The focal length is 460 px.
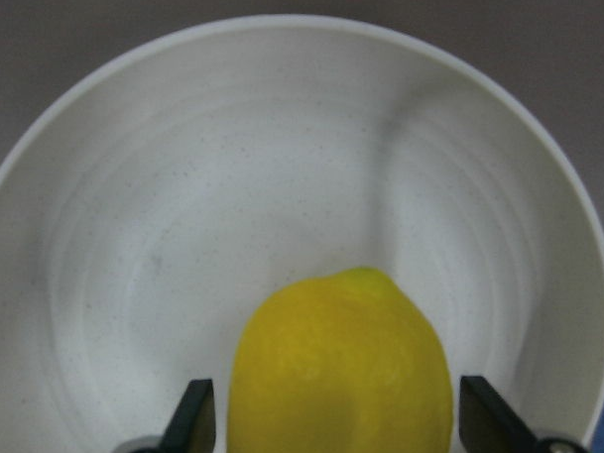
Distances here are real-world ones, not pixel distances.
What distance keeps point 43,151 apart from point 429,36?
120mm

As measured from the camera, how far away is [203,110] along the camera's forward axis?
0.14 m

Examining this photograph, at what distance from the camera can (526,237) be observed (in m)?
0.15

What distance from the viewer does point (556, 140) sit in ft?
0.50

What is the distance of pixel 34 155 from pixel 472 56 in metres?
0.13

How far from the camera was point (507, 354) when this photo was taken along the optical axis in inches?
6.45

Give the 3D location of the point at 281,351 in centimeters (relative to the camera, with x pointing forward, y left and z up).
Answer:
(12.4, 0.6, -3.4)

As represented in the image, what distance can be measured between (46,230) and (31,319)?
0.101 ft

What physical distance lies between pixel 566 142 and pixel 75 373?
18.4 centimetres

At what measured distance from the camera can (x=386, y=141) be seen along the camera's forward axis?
0.479 ft

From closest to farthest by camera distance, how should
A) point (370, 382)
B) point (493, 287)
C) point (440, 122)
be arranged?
point (370, 382) < point (440, 122) < point (493, 287)

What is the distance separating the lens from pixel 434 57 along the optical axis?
0.12 metres

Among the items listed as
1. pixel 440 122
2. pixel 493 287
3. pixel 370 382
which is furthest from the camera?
pixel 493 287

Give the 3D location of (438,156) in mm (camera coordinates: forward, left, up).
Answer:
(145, -43, 22)

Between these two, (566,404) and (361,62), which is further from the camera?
(566,404)

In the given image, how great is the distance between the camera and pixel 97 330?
157 mm

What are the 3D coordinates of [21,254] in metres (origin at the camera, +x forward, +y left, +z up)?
(0.140, 0.086, -0.008)

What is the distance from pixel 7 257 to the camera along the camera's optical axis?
0.14m

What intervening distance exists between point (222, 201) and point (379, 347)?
6.8 cm

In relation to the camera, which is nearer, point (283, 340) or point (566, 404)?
point (283, 340)

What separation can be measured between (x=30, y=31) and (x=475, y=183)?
5.82 inches

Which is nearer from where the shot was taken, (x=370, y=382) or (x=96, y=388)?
(x=370, y=382)

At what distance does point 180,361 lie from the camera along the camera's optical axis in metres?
0.16
